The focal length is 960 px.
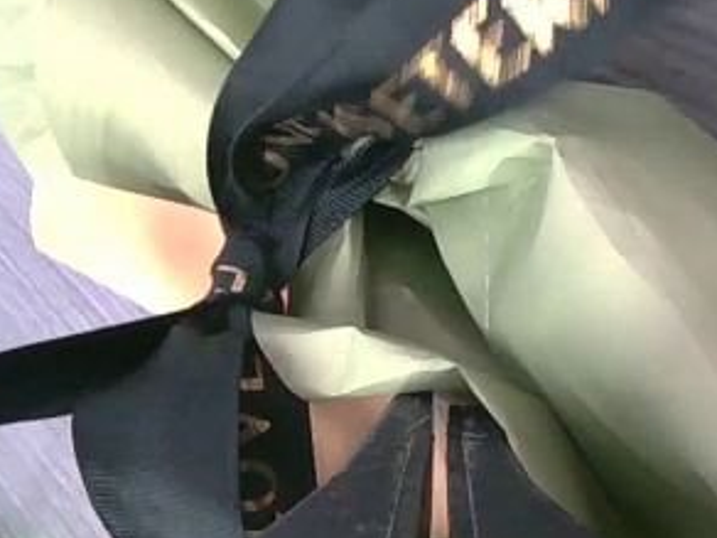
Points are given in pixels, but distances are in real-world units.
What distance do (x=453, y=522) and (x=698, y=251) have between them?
0.145 feet

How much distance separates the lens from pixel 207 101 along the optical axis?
6.82 inches

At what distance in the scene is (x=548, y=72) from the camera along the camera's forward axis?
0.13 m

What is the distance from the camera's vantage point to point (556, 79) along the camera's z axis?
0.13m

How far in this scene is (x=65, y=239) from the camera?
0.20 metres

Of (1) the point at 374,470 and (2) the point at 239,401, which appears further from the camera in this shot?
(2) the point at 239,401

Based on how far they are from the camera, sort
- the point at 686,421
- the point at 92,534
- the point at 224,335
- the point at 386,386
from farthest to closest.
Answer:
the point at 92,534
the point at 224,335
the point at 386,386
the point at 686,421

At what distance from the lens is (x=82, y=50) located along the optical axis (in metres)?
0.19

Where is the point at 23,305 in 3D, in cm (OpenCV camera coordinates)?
(-12.3, 1.4, 36.8)

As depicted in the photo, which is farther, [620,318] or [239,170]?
[239,170]

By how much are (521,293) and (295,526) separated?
0.05 m

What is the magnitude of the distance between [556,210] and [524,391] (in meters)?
0.03

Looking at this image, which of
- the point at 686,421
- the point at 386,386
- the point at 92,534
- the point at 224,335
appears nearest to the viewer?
the point at 686,421

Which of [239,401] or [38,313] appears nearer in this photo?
[239,401]

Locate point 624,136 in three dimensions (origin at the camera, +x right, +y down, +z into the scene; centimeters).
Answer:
(3.5, -1.8, 12.5)

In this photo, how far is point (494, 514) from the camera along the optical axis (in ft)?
0.31

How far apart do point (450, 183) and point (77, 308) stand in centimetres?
23.2

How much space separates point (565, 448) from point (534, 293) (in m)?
0.02

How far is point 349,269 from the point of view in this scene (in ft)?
0.49

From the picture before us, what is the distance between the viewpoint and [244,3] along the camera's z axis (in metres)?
0.18

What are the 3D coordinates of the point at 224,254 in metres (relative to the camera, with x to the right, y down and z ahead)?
(-0.022, -0.002, 0.162)

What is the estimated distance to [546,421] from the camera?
12.6cm

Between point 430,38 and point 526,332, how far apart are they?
4.1cm
